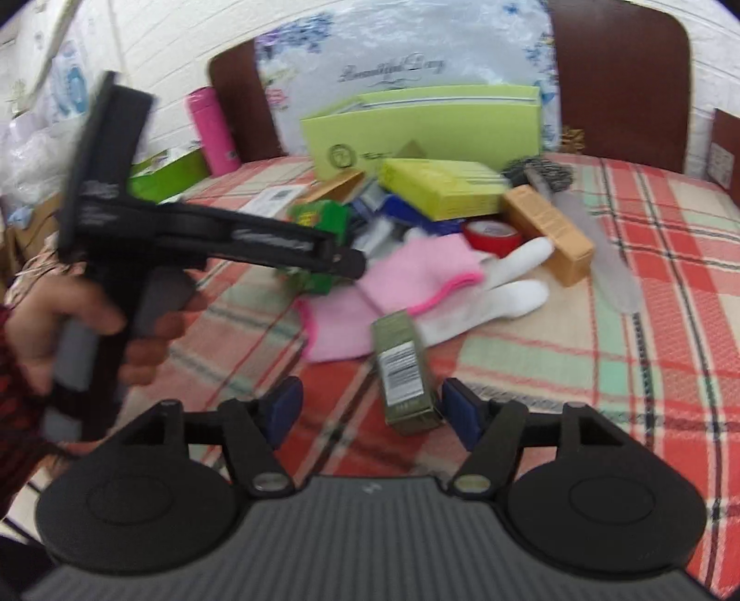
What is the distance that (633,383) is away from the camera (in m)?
0.143

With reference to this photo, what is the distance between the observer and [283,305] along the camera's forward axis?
0.815ft

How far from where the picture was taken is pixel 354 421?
0.165 metres

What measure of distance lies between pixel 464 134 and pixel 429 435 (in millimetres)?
287

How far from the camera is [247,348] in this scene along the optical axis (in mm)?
220

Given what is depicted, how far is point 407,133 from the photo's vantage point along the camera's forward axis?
1.103 feet

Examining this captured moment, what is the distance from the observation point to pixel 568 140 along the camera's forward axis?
1.271 feet

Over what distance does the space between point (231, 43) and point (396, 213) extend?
0.597 m

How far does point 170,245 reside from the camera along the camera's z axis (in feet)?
0.421

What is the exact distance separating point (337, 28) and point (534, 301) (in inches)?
19.58

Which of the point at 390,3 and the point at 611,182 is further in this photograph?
the point at 390,3

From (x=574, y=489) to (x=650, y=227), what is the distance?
0.312 metres

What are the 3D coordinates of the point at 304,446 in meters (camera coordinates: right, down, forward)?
(-0.033, 0.073, 0.158)

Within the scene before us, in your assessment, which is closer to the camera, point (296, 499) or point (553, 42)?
point (296, 499)

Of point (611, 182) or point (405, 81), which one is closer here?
point (611, 182)

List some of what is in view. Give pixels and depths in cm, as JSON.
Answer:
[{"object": "olive box", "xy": [404, 374], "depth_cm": 15.0}]

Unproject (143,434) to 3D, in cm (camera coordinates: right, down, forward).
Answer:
(-5.8, 3.4, 6.8)

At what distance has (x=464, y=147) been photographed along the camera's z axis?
32.0 cm
